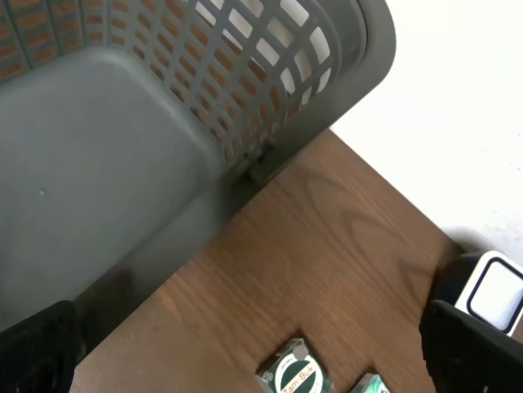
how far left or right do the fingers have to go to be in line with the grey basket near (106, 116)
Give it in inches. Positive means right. -6.2
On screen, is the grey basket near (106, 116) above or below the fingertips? above
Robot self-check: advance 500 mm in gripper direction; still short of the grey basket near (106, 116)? no
